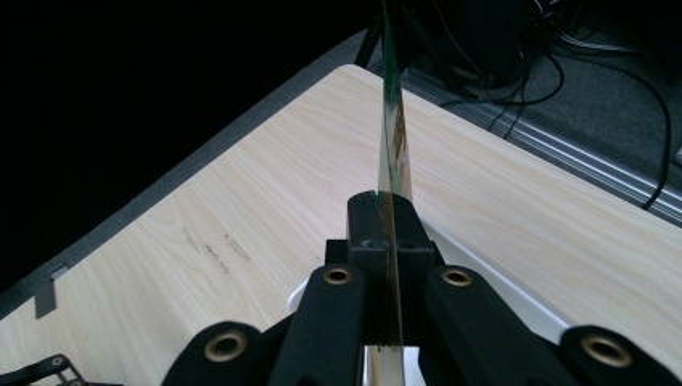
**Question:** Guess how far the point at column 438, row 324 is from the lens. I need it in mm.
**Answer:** Depth: 63 millimeters.

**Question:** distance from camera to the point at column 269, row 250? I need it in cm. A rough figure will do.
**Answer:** About 39 centimeters from the camera.

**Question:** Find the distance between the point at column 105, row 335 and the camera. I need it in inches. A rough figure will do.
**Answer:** Approximately 15 inches.

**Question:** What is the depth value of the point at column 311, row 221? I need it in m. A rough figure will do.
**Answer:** Somewhere near 0.40 meters.

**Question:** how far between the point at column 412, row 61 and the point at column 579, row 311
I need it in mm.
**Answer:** Roughly 1338 millimeters in a straight line.

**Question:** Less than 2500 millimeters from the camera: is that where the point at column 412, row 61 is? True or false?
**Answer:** True.

